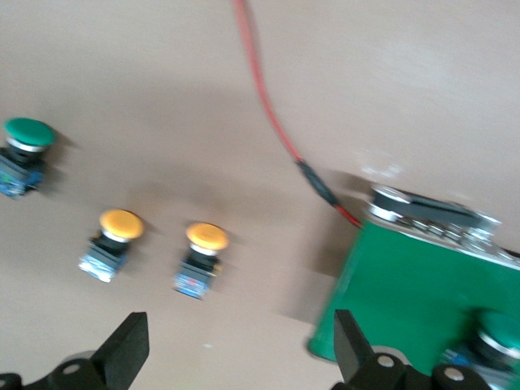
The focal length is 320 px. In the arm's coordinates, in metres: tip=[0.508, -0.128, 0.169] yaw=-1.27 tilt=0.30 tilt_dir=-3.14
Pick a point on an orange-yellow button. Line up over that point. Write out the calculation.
Orange-yellow button: pixel (206, 236)
Spot straight below the gripper: (267, 196)
Gap right in the picture ≈ -0.061 m
Gap up in the picture ≈ -0.034 m
Picture right, in the arm's axes = (cos(yaw), sin(yaw)) = (cos(-1.27), sin(-1.27)) = (0.296, -0.955)
Picture up, in the arm's axes = (-sin(yaw), cos(yaw)) = (0.955, 0.296)
Move = gap right × picture right + gap up × picture up = -0.061 × (0.296, -0.955) + (-0.034) × (0.955, 0.296) = (-0.051, 0.048) m
Target = tip + move = (0.508, -0.128) + (-0.051, 0.048) = (0.457, -0.080) m
Length of the move = √((-0.051)² + 0.048²) = 0.070 m
Already lined up (within 0.02 m)? 0.070 ≥ 0.02, so no
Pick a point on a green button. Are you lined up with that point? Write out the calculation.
Green button: pixel (29, 132)
Spot straight below the gripper: (267, 196)
Gap right in the picture ≈ -0.227 m
Gap up in the picture ≈ 0.071 m
Picture right, in the arm's axes = (cos(yaw), sin(yaw)) = (cos(-1.27), sin(-1.27)) = (0.296, -0.955)
Picture up, in the arm's axes = (-sin(yaw), cos(yaw)) = (0.955, 0.296)
Move = gap right × picture right + gap up × picture up = -0.227 × (0.296, -0.955) + 0.071 × (0.955, 0.296) = (0.001, 0.238) m
Target = tip + move = (0.508, -0.128) + (0.001, 0.238) = (0.509, 0.110) m
Length of the move = √(0.001² + 0.238²) = 0.238 m
Lined up (within 0.02 m)? 0.238 ≥ 0.02, so no
